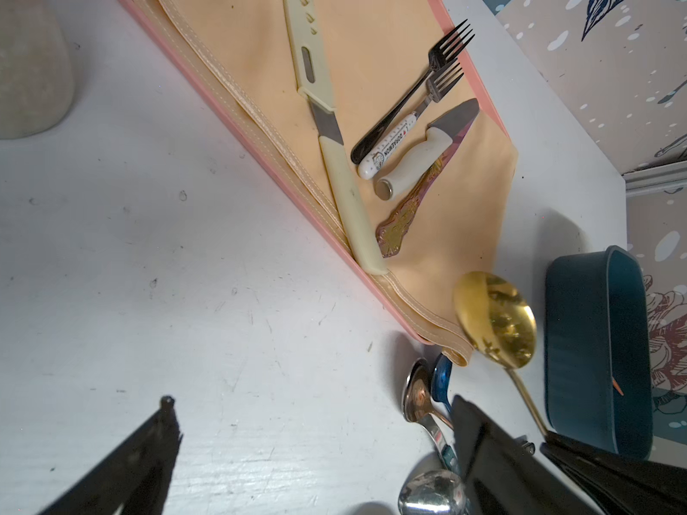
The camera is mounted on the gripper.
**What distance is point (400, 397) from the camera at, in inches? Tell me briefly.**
Somewhere near 9.8 inches.

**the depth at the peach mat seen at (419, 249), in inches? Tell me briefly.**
Its depth is about 10.5 inches.

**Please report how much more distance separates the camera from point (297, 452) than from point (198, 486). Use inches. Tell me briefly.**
The gap is 1.4 inches.

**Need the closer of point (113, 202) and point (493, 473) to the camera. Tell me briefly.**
I'd say point (493, 473).

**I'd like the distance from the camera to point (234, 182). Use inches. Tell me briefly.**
Point (234, 182) sits about 6.9 inches away.

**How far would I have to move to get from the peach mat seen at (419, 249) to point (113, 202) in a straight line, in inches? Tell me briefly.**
It comes to 8.9 inches.

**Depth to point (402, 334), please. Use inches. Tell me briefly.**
About 10.1 inches from the camera.

